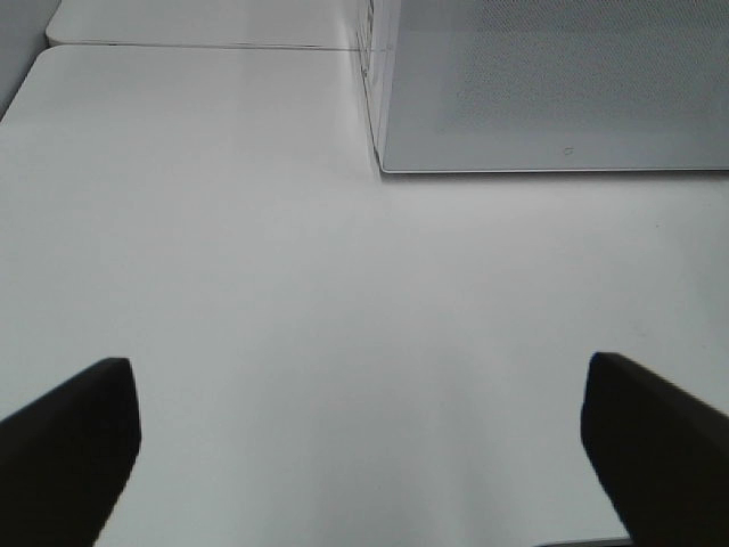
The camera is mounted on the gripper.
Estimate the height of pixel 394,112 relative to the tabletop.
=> 78 millimetres
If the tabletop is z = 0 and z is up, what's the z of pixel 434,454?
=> 0 millimetres
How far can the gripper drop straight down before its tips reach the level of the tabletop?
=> 242 millimetres
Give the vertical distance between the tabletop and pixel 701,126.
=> 61 millimetres
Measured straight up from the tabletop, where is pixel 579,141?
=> 45 millimetres
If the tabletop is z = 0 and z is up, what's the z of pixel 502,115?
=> 73 millimetres
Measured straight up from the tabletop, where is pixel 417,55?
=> 132 millimetres
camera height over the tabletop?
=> 353 millimetres
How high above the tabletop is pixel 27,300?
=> 0 millimetres
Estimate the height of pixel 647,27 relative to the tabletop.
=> 154 millimetres
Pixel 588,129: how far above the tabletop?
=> 58 millimetres
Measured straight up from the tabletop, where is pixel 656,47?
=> 138 millimetres
